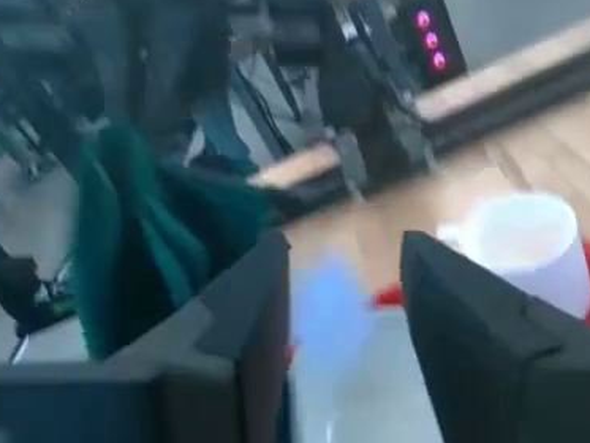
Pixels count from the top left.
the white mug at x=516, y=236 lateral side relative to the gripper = Right
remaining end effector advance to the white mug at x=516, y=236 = 11 in
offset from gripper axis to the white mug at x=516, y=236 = 6 in right, then 5 in down
